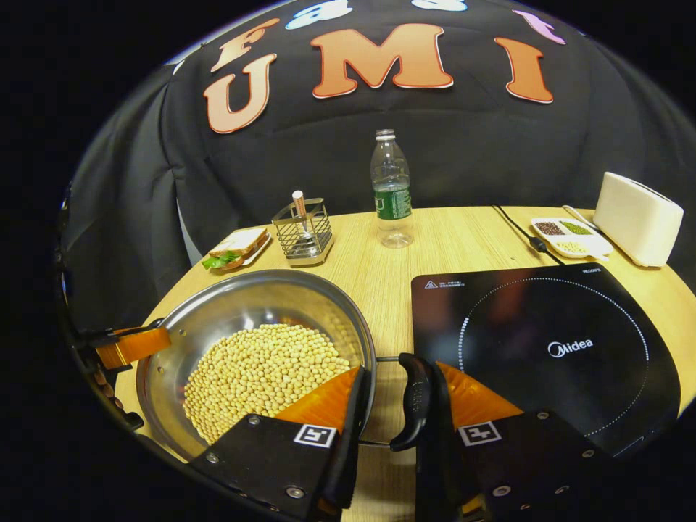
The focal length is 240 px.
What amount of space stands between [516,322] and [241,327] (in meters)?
0.303

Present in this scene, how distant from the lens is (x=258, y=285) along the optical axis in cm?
26.5

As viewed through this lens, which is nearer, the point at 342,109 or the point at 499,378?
the point at 499,378

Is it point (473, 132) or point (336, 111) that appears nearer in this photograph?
point (473, 132)

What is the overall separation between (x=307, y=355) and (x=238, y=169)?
68.6 cm

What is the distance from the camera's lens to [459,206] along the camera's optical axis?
529 mm

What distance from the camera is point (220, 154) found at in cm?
60.5

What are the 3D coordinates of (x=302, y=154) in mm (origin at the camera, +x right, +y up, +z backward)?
(-141, 334, -584)

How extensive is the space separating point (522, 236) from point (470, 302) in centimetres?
28.6

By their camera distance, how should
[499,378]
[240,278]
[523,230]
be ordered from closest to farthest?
[499,378] < [240,278] < [523,230]

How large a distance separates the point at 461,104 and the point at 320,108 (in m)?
0.364

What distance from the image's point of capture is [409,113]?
1.501 ft

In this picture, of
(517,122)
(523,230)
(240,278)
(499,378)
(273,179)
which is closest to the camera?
(499,378)

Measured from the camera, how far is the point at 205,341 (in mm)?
239

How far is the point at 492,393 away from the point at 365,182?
61.4 centimetres

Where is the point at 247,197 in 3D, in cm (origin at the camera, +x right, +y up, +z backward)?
(-34.0, 23.3, -69.3)

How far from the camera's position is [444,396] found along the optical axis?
86mm

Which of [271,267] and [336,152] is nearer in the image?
[271,267]

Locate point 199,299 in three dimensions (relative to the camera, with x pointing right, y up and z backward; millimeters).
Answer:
(-194, -52, -250)

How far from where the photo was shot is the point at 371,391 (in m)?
0.112

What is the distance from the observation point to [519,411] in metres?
0.057

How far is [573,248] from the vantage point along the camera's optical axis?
0.846 ft

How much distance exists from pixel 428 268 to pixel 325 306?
18.9 centimetres
